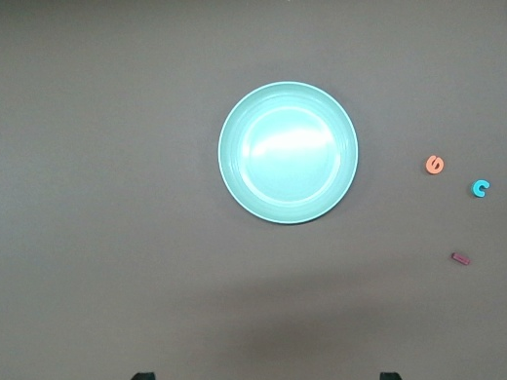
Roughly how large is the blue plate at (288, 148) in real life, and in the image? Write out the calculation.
Actual span ~ 19.8 cm
Edges: (288, 82), (288, 223)
Span in pixels = 223 - 82 = 141 px
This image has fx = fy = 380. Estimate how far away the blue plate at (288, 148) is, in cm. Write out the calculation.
Distance from the camera = focal length * actual span / span in pixels = 380 * 19.8 / 141 = 53.4 cm
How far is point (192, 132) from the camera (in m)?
0.555
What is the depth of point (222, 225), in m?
0.571
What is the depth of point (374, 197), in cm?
56.7
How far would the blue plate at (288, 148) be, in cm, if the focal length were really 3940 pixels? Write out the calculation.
Distance from the camera = focal length * actual span / span in pixels = 3940 * 19.8 / 141 = 553.3 cm
